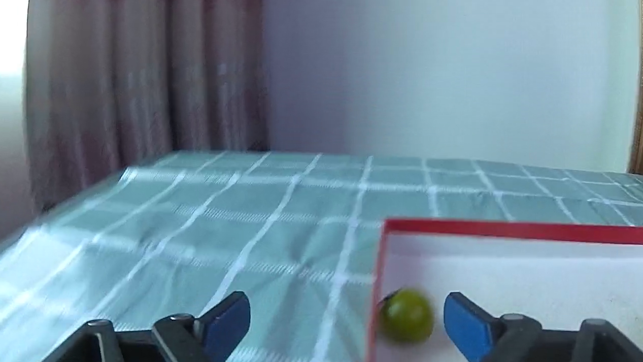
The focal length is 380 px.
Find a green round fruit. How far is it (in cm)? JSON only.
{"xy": [407, 320], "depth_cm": 22.0}
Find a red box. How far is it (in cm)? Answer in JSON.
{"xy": [562, 274], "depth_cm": 29.8}
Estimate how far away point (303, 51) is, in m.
1.224
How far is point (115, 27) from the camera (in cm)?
69.6
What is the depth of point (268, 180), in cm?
52.6
